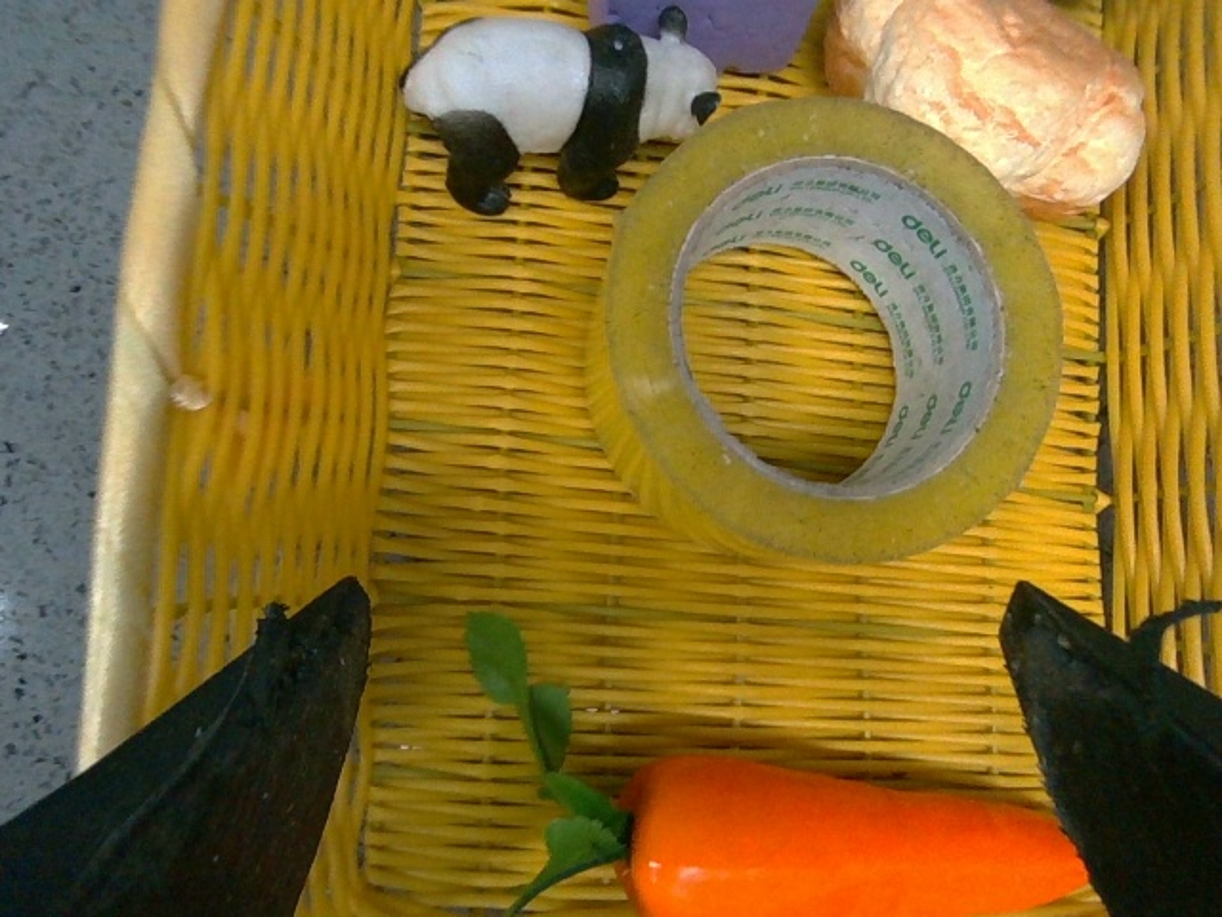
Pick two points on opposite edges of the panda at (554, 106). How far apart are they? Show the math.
True size ≈ 7.2 cm
Opposite edges: (433, 124), (715, 84)
Size in the image = √((715 − 433)² + (124 − 84)²) = 285 px
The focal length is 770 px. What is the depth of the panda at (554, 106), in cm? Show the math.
Distance = focal length × true size ÷ size in the image = 770 × 7.2 ÷ 285 = 19.5 cm
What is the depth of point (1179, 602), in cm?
21.3
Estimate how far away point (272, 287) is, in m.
0.167
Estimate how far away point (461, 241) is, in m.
0.213
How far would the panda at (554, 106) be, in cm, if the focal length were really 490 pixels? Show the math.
Distance = focal length × true size ÷ size in the image = 490 × 7.2 ÷ 285 = 12.4 cm
